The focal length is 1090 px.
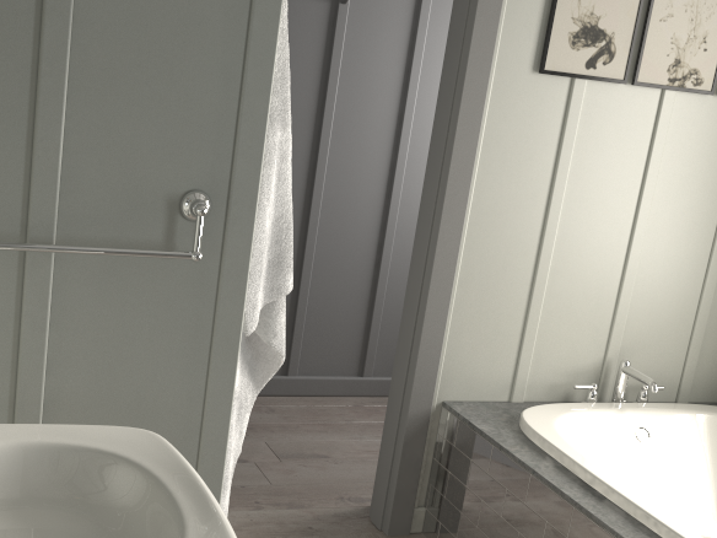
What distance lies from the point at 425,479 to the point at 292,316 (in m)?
1.32

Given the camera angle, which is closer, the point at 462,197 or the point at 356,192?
the point at 462,197

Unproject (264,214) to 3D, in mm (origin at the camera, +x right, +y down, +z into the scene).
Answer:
(-179, -104, 2066)

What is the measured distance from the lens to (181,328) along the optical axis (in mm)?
1999

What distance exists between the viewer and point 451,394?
11.6 ft

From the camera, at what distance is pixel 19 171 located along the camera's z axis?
5.94ft

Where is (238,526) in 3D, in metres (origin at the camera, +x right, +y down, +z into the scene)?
(-0.38, 0.82, 3.43)

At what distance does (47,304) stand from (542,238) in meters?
1.99

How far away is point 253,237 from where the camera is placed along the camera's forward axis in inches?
79.0

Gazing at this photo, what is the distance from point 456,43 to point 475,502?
1.37m

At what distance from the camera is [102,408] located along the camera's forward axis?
6.48ft

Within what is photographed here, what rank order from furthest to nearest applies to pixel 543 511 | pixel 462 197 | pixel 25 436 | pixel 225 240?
pixel 462 197 > pixel 543 511 > pixel 225 240 > pixel 25 436

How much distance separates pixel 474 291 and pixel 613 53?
835mm

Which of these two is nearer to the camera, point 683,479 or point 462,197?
point 462,197

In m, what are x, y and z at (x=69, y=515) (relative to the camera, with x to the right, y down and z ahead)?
(-0.43, 0.36, 1.56)

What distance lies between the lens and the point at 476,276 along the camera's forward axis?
3449mm

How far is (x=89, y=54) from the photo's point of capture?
1813 millimetres

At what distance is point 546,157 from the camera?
3.44m

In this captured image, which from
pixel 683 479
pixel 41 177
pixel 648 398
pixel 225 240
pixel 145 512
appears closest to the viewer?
pixel 145 512

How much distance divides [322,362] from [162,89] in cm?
302

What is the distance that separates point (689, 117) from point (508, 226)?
710 millimetres

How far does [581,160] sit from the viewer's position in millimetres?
3496

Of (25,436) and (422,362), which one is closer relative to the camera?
(25,436)
